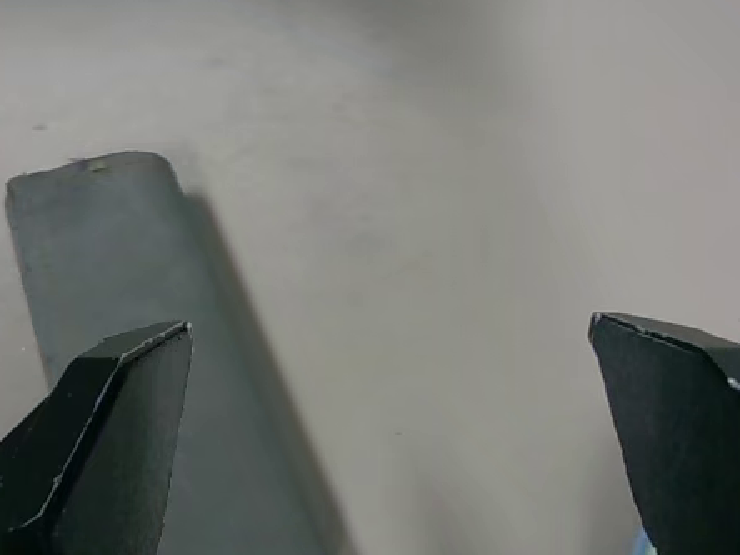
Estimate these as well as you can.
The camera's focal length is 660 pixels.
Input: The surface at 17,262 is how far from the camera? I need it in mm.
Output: 191 mm.
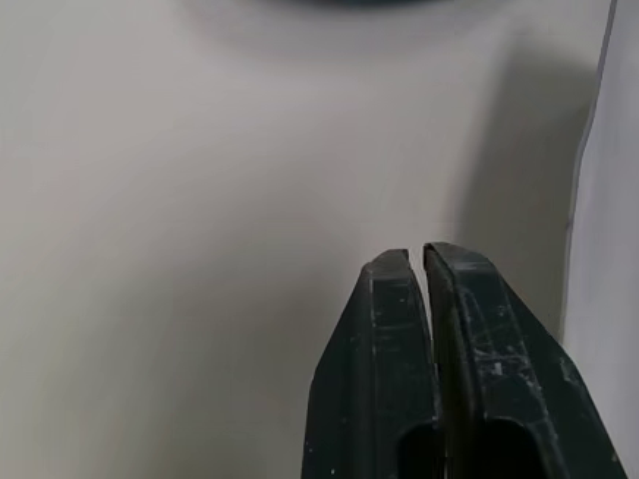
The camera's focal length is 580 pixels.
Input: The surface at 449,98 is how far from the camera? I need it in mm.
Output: 188 mm.
